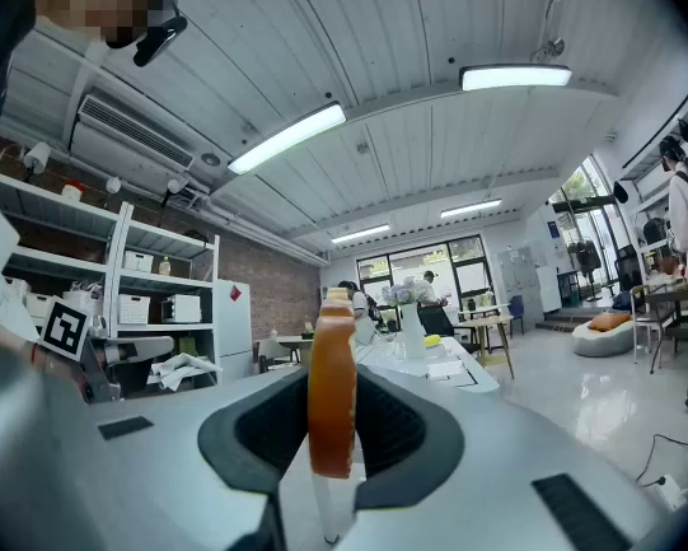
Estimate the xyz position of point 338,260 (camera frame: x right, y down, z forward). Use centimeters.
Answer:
(-14.7, -44.8, 561.2)

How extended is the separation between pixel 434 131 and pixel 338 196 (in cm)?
175.5

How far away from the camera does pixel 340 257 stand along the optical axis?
18.405 ft

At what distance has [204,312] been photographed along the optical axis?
1815mm

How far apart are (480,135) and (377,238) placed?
353.1 cm

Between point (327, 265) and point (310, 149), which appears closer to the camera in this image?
point (310, 149)

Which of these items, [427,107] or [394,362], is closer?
[394,362]

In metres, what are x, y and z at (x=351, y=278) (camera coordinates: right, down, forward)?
(0.219, 0.074, 5.424)

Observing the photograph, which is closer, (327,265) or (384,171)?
(384,171)

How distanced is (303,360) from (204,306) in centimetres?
148.3

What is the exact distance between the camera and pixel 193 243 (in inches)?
65.80

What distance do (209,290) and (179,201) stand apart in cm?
134.2

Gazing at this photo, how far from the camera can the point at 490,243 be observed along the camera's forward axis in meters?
4.275

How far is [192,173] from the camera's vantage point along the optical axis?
1.940m

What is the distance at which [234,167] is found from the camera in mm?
1619

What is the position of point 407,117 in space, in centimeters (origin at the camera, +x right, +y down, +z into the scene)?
(72.4, -173.3, 171.4)

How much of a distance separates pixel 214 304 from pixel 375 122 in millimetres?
2660

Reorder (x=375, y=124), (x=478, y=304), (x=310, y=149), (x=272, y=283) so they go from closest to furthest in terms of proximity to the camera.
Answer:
(x=375, y=124) < (x=310, y=149) < (x=272, y=283) < (x=478, y=304)

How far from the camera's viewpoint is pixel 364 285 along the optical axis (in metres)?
5.376

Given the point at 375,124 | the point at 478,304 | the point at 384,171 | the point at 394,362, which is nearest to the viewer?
the point at 394,362

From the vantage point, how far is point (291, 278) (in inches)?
172.69

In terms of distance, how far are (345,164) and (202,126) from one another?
1796 mm

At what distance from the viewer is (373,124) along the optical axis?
70.69 inches
